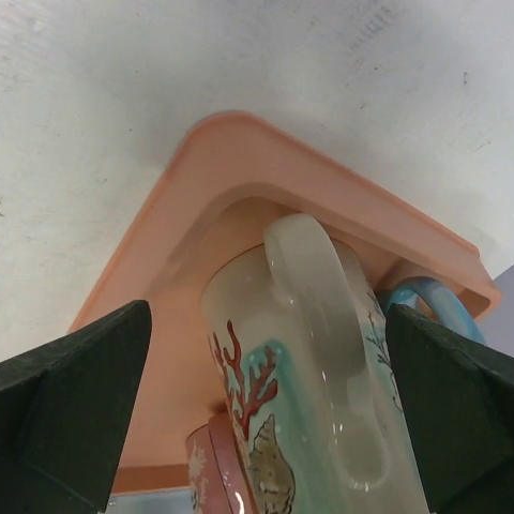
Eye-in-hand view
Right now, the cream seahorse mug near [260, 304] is 1.4 in from the gripper tips.
